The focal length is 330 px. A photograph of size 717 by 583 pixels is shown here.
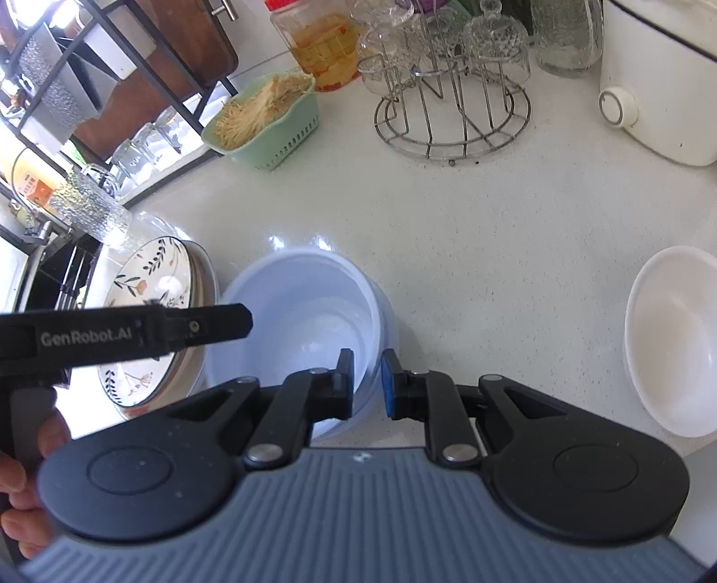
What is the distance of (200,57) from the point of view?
1.172 ft

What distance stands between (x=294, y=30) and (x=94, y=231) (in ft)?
1.454

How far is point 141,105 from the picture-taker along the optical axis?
400 mm

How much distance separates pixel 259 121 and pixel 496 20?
0.259 meters

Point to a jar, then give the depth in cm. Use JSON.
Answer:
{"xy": [323, 45], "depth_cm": 35.6}

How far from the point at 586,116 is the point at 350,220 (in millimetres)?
268

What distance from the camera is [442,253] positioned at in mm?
248

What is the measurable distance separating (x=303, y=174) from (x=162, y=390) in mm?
257

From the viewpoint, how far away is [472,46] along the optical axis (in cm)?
25.9

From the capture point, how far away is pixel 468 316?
0.221m

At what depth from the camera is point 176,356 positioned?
232 millimetres

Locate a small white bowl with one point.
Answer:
(673, 336)

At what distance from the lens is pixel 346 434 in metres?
0.204

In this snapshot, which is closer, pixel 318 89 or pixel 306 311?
pixel 306 311

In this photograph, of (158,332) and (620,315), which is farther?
(620,315)

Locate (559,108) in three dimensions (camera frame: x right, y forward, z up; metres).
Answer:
(0.203, 0.268, 0.172)

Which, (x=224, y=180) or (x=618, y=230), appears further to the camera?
(x=224, y=180)

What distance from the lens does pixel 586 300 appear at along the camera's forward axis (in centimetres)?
19.3

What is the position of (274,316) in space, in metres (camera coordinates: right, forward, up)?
(-0.053, 0.191, -0.025)

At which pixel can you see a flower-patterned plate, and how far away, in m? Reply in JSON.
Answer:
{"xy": [152, 274], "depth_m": 0.322}

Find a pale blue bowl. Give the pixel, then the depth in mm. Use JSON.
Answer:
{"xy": [304, 323], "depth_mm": 192}
